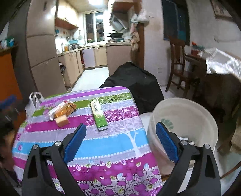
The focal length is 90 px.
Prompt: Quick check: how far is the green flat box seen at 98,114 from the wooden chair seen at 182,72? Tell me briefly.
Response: 139.1cm or so.

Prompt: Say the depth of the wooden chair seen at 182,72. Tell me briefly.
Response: The depth is 114.7cm.

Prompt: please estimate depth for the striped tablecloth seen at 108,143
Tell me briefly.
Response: It's about 24.7cm away.

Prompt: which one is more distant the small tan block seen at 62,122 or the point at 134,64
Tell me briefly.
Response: The point at 134,64 is the farther one.

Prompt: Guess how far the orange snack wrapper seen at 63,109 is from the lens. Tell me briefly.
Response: It's 33.2cm away.

